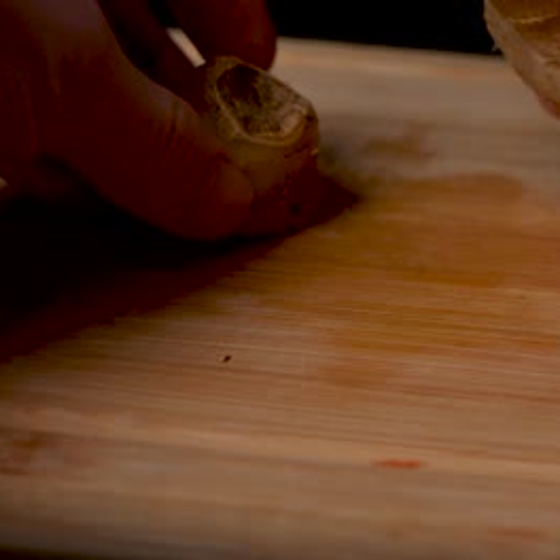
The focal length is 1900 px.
Q: Which is farther away in this picture, the ginger root at x=266, y=143 or point x=327, y=90?
A: point x=327, y=90
Q: Which is farther away in this picture, point x=372, y=374 or point x=221, y=20?
A: point x=221, y=20
Q: Camera-to-point x=291, y=399 range?
A: 42.6 cm
Q: Estimate, in the real 3D scene, the distance from the ginger root at x=266, y=143 to point x=372, y=374.
A: 8.1 cm
